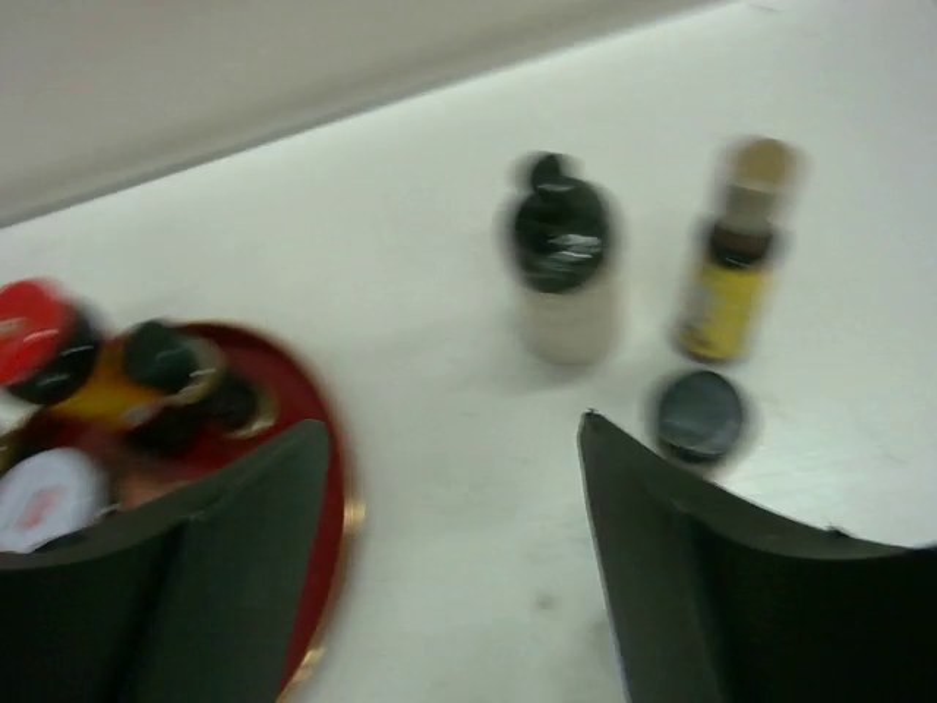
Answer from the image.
What's the grasp width for the small dark-capped jar seen at 702,416?
0.036 meters
Estimate, in the real 3D scene, the distance from the black cap seen at 564,279 to the slim yellow bottle seen at 728,251.
0.075 meters
What's the camera's distance to the black cap seen at 564,279?
0.283 meters
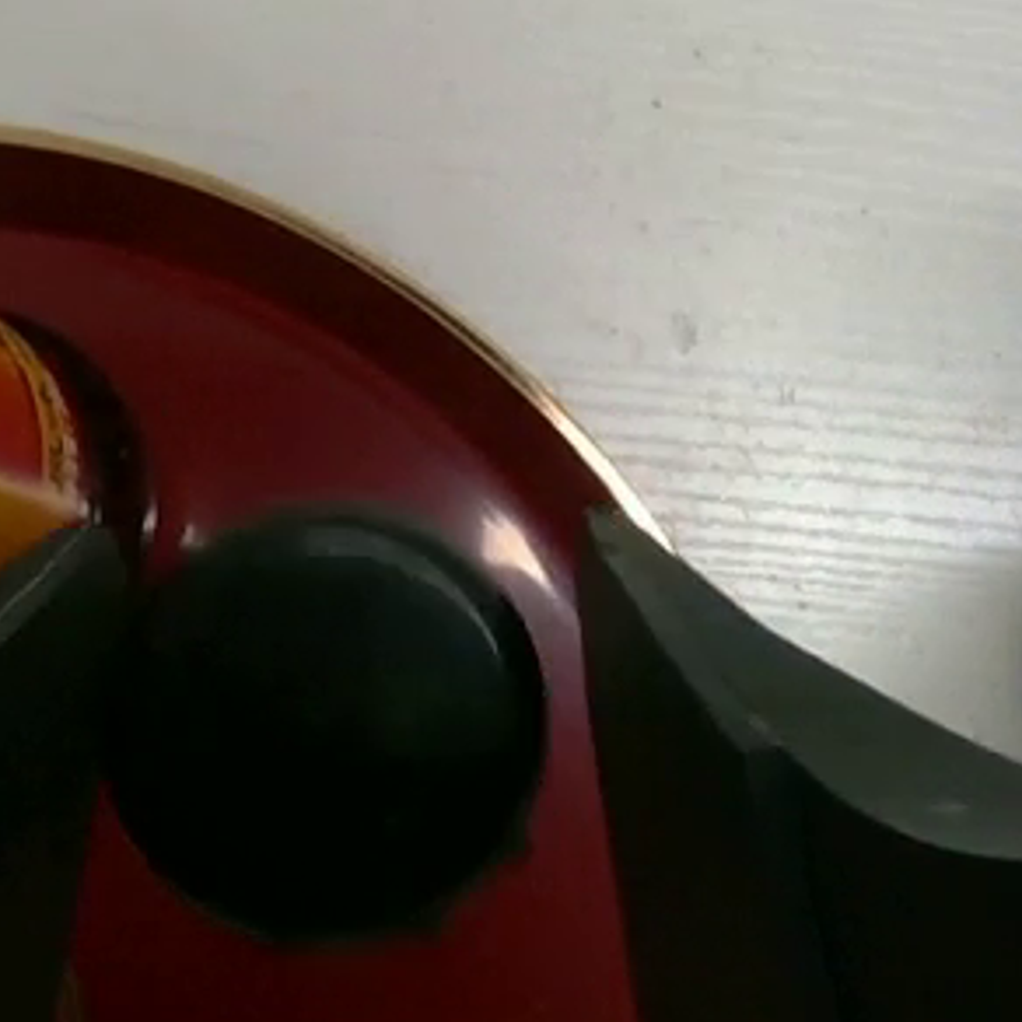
What's the grasp width for the round black cap seen at 334,729?
0.039 meters
What's the camera's distance to the round black cap seen at 334,729?
0.124 meters
